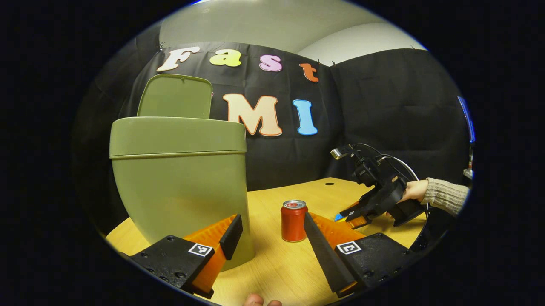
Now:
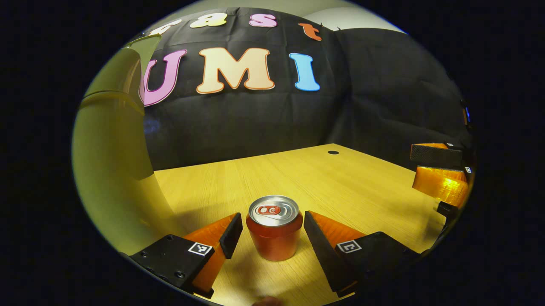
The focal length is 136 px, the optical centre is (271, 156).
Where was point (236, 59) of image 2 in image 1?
[253, 107]
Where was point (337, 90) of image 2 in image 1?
[331, 131]
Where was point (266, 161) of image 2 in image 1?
[277, 192]
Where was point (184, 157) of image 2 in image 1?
hidden
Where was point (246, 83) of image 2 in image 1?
[261, 130]
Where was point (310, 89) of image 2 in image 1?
[309, 133]
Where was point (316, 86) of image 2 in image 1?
[314, 130]
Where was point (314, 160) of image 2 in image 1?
[314, 190]
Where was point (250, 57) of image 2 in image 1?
[262, 105]
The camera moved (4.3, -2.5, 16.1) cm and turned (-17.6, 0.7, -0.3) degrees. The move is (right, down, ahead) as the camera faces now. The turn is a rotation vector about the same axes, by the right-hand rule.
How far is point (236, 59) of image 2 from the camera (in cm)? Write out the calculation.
In image 1: (253, 107)
Lens distortion: too large to triangulate
Depth ≈ 44.9 cm
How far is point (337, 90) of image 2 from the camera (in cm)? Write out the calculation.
In image 1: (331, 131)
Lens distortion: too large to triangulate
Depth ≈ 68.9 cm
